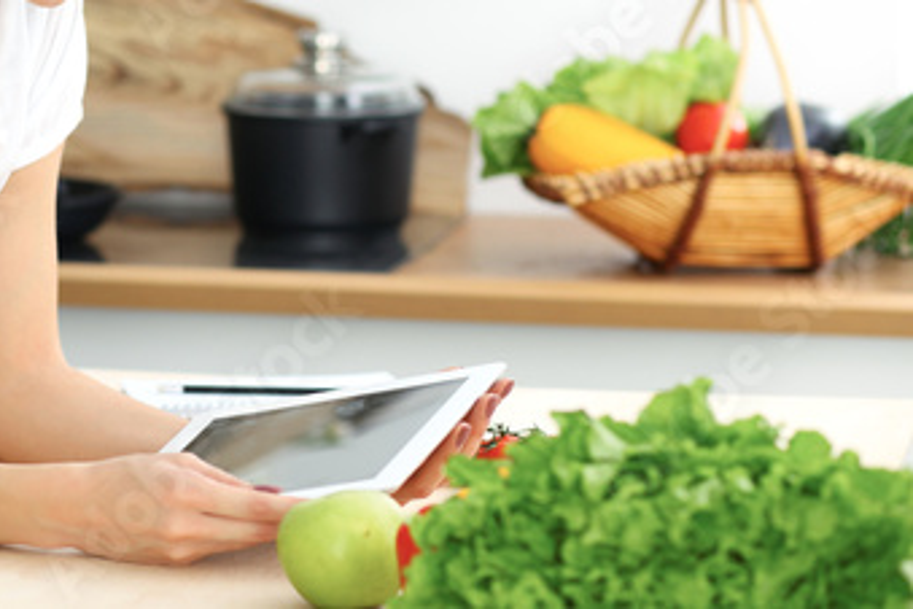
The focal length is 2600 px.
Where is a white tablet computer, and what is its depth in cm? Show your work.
Position in the image: (337, 432)
Endpoints: (162, 451), (499, 375)
Apparent size = √((499 - 162)² + (451 - 375)²) = 345 px
True size ≈ 22.8 cm
Depth = focal length × true size / apparent size = 2600 × 22.8 / 345 = 171.8 cm
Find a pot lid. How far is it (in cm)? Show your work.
Position in the image: (324, 84)
Endpoints: (238, 84), (416, 87)
Apparent size = √((416 - 238)² + (87 - 84)²) = 178 px
True size ≈ 19.6 cm
Depth = focal length × true size / apparent size = 2600 × 19.6 / 178 = 286.3 cm
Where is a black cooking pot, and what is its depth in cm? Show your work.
Position in the image: (321, 144)
Endpoints: (232, 176), (421, 109)
Apparent size = √((421 - 232)² + (176 - 109)²) = 201 px
True size ≈ 22.2 cm
Depth = focal length × true size / apparent size = 2600 × 22.2 / 201 = 287.2 cm
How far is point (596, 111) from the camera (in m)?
2.740
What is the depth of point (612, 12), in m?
3.048
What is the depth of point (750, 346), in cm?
260.8
